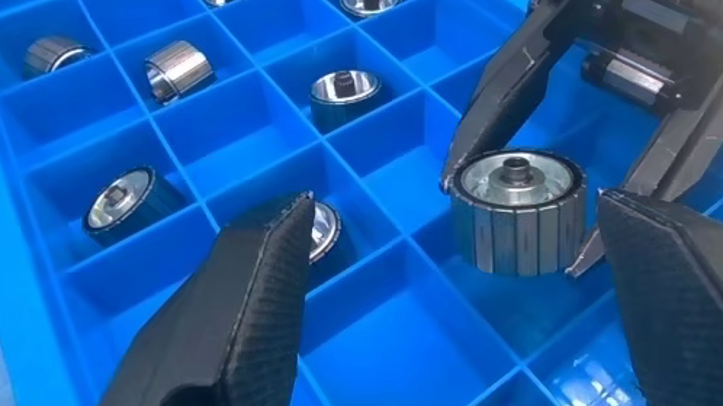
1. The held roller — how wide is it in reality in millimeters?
Approximately 34 millimetres.
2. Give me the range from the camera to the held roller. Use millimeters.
146 millimetres or so.
